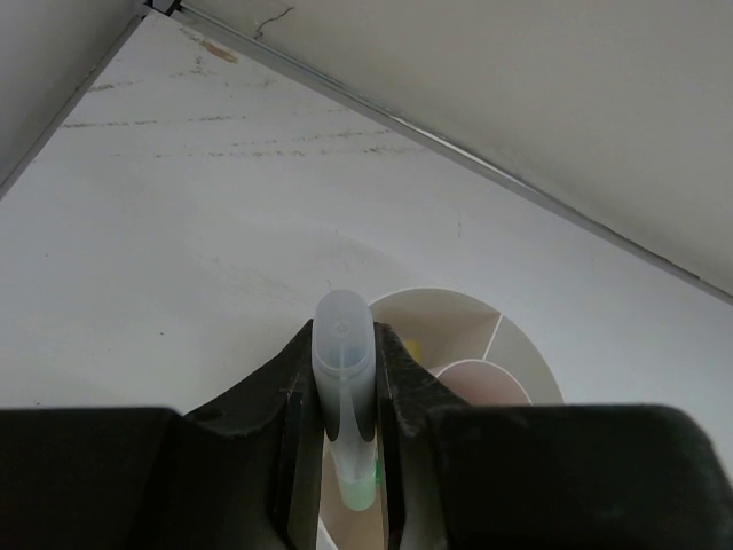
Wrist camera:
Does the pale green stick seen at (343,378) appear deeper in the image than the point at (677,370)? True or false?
False.
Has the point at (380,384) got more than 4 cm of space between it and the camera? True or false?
True.
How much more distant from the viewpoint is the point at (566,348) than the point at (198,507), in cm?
33.6 cm.
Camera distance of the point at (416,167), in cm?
38.9 cm.
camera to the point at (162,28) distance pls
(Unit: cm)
34.4 cm.
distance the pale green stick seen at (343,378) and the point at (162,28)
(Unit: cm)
36.2 cm.
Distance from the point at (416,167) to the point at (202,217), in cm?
18.5 cm.
